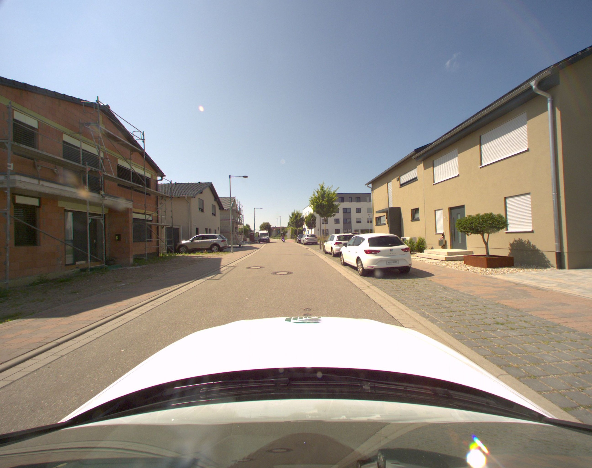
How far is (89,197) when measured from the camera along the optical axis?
8990 millimetres

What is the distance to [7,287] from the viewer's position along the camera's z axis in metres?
7.01

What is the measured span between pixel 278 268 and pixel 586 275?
9534 mm

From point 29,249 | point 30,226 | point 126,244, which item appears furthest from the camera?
point 126,244

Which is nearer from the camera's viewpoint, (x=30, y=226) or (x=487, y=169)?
(x=30, y=226)

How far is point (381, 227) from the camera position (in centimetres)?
2048

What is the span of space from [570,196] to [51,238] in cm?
1802

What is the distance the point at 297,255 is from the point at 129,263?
9743mm

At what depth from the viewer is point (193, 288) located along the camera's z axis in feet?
21.0

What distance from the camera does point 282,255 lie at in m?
16.0

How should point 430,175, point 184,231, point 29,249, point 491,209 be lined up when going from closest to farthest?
point 29,249
point 491,209
point 430,175
point 184,231

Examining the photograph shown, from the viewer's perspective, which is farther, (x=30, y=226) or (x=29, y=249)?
(x=29, y=249)

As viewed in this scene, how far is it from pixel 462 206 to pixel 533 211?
3.34m

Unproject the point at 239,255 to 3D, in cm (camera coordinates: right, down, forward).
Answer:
(-433, 163, 1586)

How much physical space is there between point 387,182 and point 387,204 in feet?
6.10

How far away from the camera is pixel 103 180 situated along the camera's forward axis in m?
11.1

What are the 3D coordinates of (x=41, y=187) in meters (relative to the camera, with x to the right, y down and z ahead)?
(-8.41, -1.44, 7.21)

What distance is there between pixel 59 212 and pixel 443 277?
14.2 m

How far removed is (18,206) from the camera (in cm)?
752

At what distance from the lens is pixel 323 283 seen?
22.1 ft

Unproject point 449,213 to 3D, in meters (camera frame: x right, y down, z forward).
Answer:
(7.97, -1.02, 11.85)

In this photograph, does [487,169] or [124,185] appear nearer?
[487,169]

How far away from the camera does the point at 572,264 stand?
691cm
